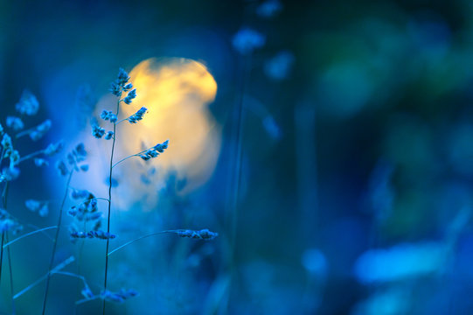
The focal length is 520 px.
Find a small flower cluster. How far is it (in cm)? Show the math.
Location: (86, 216)
Endpoints: (78, 190), (93, 237)
Span in pixels = sqrt((93 - 78)^2 + (237 - 190)^2) = 49 px
True span: about 2.9 cm
Depth = focal length * true span / span in pixels = 520 * 2.9 / 49 = 30.8 cm
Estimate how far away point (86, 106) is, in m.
0.383
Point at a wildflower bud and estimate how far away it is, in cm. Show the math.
Location: (198, 234)
Endpoints: (176, 232), (218, 235)
Span in pixels = sqrt((218 - 176)^2 + (235 - 232)^2) = 42 px
True span: about 2.4 cm
Depth = focal length * true span / span in pixels = 520 * 2.4 / 42 = 29.7 cm
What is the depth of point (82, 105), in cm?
38.0
